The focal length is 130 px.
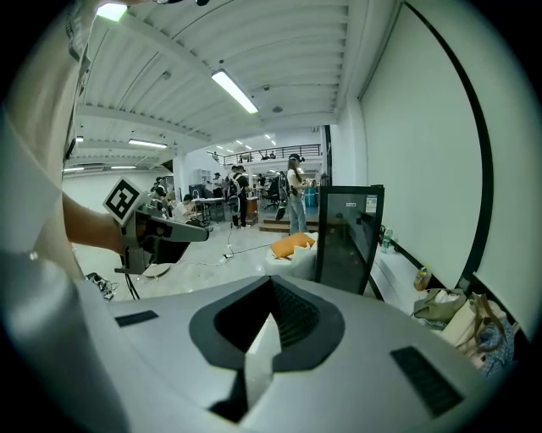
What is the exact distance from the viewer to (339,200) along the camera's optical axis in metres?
0.69

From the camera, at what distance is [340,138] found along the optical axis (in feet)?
8.31

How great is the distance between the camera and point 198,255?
1936 mm

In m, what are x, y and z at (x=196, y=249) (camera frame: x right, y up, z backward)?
(-1.364, -0.712, -2.133)

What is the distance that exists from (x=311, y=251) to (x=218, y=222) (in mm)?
3307

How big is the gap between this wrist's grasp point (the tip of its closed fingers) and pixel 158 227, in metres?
0.19

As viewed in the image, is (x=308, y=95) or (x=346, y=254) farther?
(x=308, y=95)

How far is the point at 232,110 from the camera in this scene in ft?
7.90

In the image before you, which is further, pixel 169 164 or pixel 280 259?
pixel 169 164

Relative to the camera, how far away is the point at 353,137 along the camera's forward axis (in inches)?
65.76

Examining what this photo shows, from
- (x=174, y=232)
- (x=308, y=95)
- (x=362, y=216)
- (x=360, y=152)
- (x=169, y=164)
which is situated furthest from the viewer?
(x=169, y=164)

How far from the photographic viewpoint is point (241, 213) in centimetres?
325.3

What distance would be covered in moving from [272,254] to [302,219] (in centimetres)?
86.5

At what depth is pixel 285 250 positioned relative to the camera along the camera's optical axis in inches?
59.28

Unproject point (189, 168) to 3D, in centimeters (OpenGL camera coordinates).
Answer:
(-325.2, 172.5, -449.3)

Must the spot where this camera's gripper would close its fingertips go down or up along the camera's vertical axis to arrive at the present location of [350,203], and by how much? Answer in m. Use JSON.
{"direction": "up", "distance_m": 0.101}

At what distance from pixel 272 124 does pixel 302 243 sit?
310.1cm

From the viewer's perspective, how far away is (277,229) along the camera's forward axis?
2.96 metres

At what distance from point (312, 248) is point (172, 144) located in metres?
4.55

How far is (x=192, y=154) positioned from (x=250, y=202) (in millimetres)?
3533

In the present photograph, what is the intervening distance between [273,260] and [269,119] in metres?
3.39

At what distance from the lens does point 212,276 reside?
145.3 cm

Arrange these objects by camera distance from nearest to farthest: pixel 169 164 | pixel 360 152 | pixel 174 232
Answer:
pixel 174 232
pixel 360 152
pixel 169 164

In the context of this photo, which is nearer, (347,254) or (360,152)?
(347,254)

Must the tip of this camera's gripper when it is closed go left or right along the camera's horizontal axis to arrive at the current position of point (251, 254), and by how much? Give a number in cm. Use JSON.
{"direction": "left", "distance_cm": 30.6}

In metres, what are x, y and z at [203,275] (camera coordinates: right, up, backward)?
(-0.866, -0.828, -1.451)

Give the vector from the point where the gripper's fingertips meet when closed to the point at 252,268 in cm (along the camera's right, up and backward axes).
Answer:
(-23.2, -71.7, -152.8)
